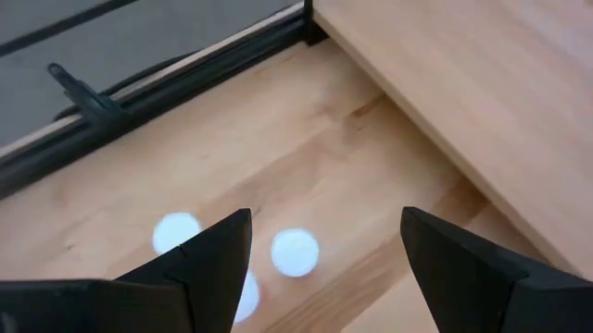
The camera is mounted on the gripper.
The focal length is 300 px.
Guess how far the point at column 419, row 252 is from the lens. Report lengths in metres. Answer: 0.093
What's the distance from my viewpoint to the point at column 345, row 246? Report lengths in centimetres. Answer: 22.5
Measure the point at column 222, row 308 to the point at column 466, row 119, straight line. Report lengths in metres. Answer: 0.213
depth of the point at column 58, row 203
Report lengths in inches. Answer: 9.1
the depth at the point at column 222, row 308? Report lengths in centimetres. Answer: 7.8
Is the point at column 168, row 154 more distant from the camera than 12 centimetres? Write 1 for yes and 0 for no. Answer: 1
